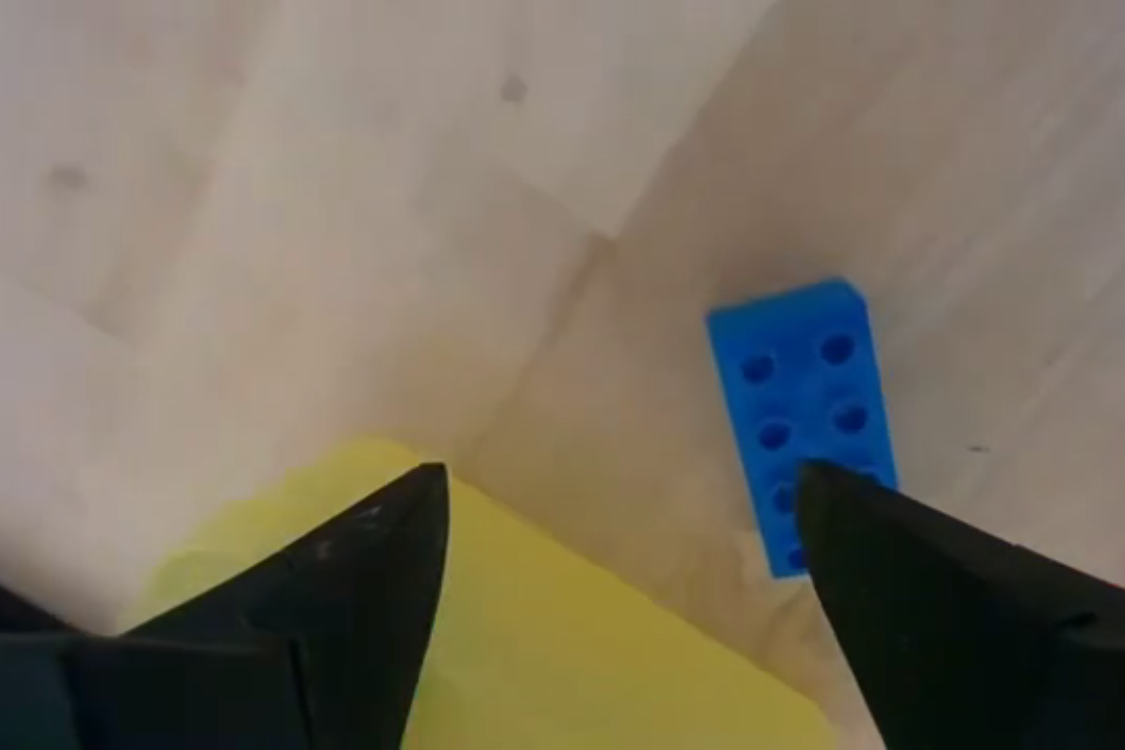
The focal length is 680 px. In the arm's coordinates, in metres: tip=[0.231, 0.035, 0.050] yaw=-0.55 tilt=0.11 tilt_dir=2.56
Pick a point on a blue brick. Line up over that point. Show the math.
Blue brick: pixel (790, 340)
Going straight down, the gripper lands at: (626, 373)
Error right in the image ≈ 0.034 m
Error up in the image ≈ 0.016 m
Image right, in the arm's axes = (cos(yaw), sin(yaw)) = (cos(-0.55), sin(-0.55)) = (0.853, -0.523)
Image up, in the arm's axes = (-sin(yaw), cos(yaw)) = (0.523, 0.853)
Move = error right · image right + error up · image up = 0.034 · (0.853, -0.523) + 0.016 · (0.523, 0.853) = (0.037, -0.004) m
Target = tip + move = (0.231, 0.035) + (0.037, -0.004) = (0.268, 0.031) m
Length of the move = √(0.037² + (-0.004)²) = 0.037 m
Lined up to begin with (within 0.02 m)? 0.037 ≥ 0.02, so no
